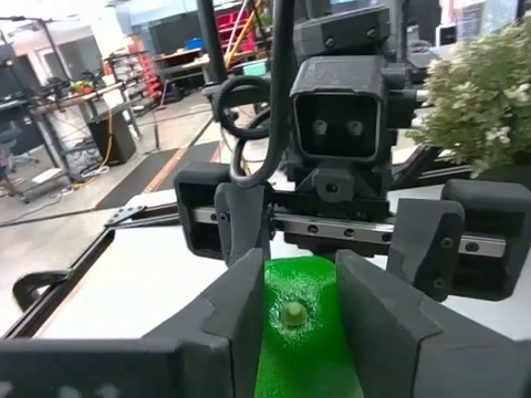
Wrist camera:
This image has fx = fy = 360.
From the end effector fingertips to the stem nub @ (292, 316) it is 1.8cm.
